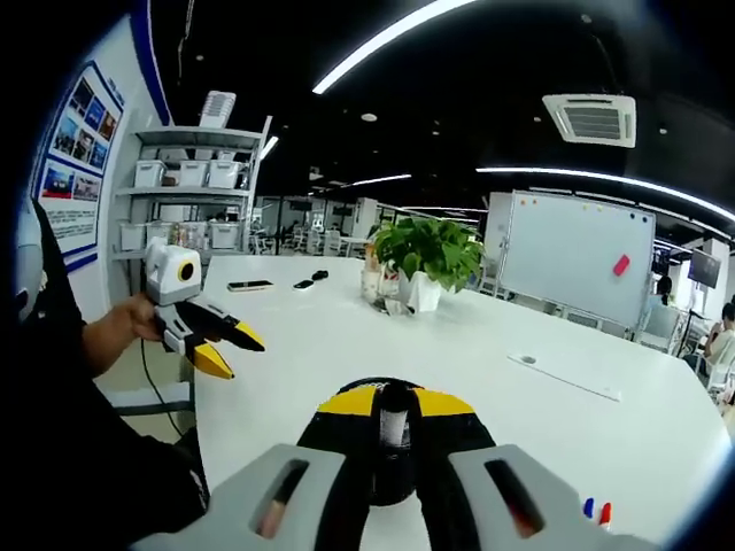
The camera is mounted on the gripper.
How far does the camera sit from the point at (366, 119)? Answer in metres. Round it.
Close to 3.03 metres.
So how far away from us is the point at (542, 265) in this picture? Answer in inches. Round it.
Approximately 44 inches.
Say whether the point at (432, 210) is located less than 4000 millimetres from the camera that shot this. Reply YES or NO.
NO
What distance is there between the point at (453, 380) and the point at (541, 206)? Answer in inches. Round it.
Somewhere around 47 inches.
